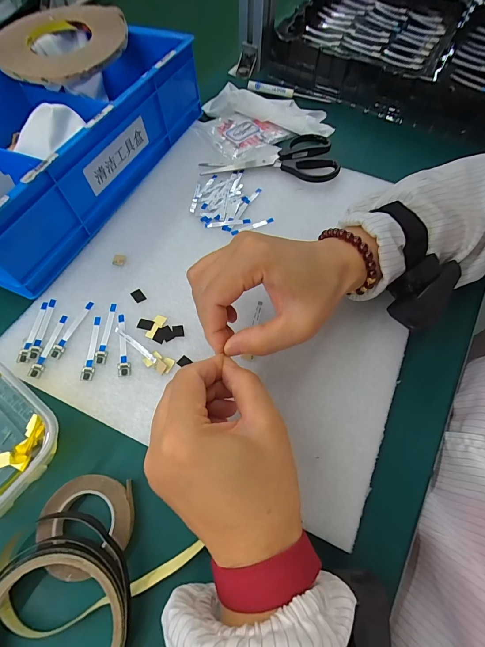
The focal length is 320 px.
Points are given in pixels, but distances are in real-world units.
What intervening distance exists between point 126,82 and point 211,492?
550mm

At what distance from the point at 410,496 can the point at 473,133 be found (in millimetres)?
457

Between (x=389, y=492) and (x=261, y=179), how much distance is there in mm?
340

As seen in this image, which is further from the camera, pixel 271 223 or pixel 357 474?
pixel 271 223

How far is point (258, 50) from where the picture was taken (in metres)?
0.476

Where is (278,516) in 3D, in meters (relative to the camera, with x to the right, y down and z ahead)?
(0.019, 0.099, 0.164)

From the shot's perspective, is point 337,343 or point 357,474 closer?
point 357,474

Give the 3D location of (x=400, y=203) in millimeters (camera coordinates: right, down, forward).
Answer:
(134, -101, 268)

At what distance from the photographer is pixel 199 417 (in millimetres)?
171

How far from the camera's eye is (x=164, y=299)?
30.7 centimetres

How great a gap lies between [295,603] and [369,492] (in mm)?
112

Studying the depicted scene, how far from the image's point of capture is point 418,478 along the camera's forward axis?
0.249 meters

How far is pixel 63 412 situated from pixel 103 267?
0.474ft

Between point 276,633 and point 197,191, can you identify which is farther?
point 197,191

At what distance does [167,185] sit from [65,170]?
115 millimetres

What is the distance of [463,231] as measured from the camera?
0.906 feet

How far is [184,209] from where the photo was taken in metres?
0.363

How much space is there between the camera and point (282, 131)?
1.388 ft

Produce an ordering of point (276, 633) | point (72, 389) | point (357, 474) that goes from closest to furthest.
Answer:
1. point (276, 633)
2. point (357, 474)
3. point (72, 389)

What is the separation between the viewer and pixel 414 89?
422 millimetres

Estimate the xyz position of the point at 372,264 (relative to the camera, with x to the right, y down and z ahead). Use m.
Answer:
(0.099, -0.045, 0.242)

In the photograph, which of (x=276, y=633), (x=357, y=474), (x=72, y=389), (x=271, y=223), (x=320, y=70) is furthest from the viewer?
(x=320, y=70)

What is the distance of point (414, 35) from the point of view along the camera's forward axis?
1.686ft
